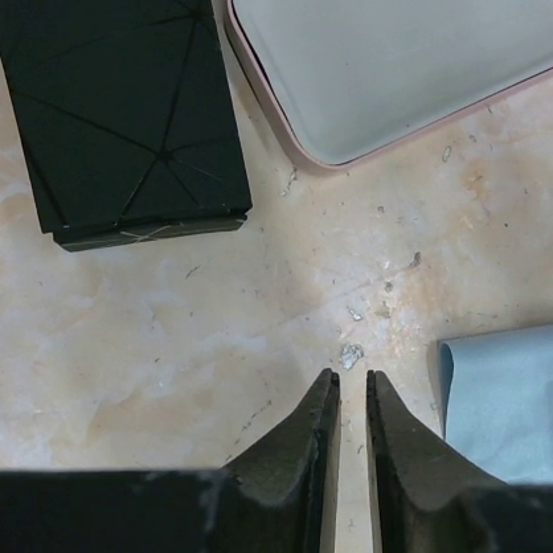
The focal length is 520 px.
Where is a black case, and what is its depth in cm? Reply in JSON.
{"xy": [121, 111], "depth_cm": 12.7}
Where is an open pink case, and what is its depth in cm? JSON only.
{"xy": [450, 54], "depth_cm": 19.4}
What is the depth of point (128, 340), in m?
0.165
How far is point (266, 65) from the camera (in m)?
0.165
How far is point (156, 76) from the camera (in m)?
0.131
